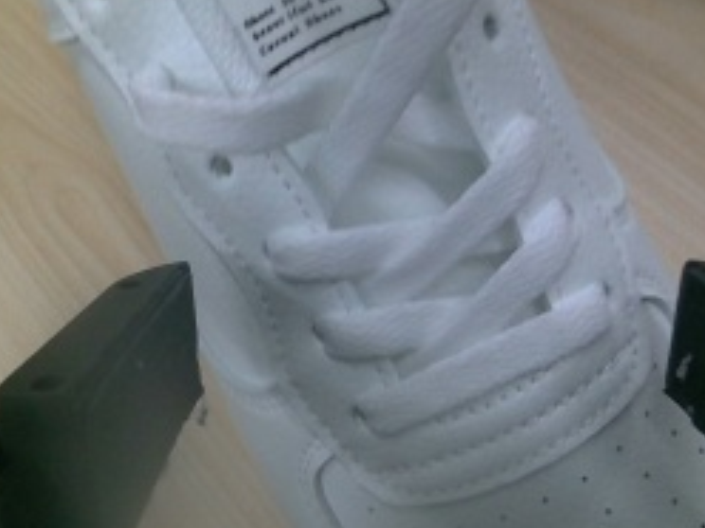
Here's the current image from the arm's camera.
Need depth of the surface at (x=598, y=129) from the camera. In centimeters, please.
about 18.0 centimeters
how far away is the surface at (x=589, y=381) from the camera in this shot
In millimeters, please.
about 138 millimeters
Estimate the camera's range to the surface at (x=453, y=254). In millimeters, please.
about 133 millimeters
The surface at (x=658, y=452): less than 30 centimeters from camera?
yes
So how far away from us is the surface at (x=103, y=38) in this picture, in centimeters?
about 13.7 centimeters
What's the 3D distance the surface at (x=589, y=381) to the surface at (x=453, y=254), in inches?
about 1.7 inches
